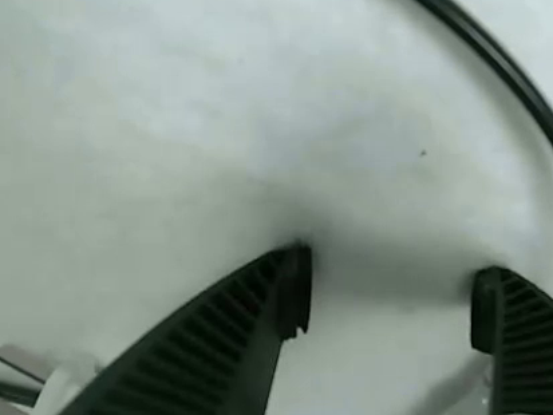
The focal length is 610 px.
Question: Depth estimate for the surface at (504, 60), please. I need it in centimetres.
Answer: 11.6 cm.

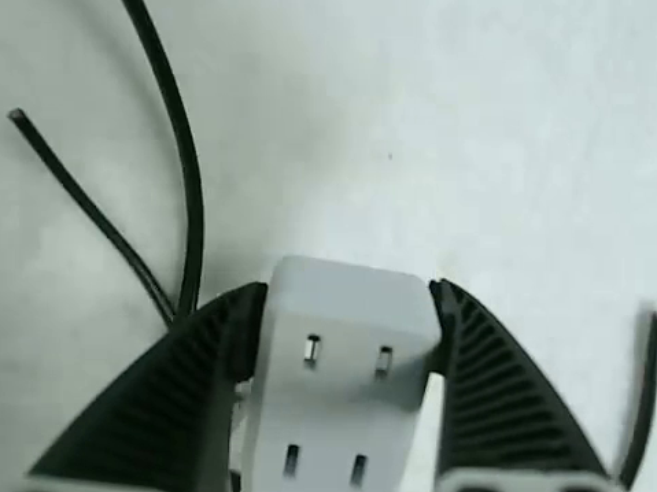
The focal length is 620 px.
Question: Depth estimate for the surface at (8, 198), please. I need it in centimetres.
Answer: 16.9 cm.

